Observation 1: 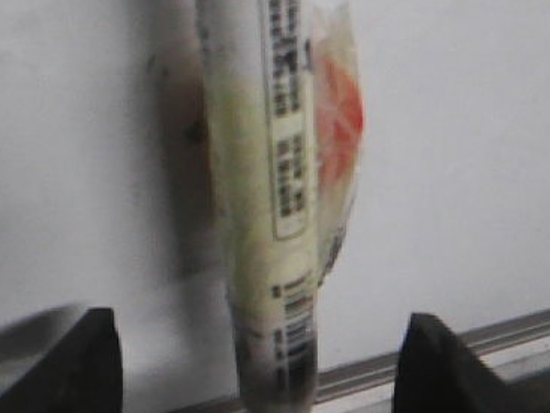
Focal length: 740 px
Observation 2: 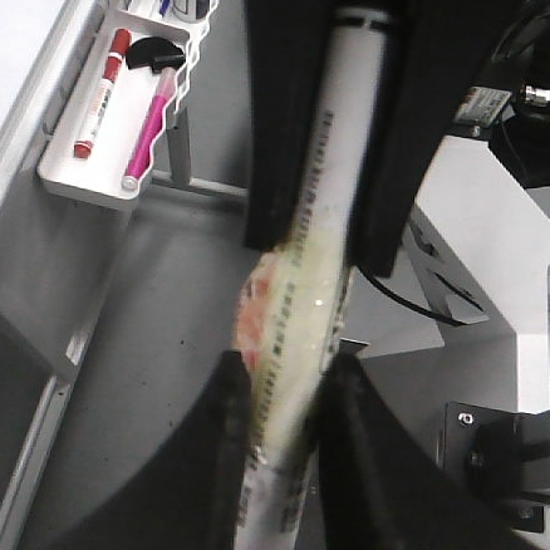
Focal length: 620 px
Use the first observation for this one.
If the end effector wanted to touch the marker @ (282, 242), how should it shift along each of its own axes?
0.1 inches to the right / 0.9 inches up / 0.1 inches back

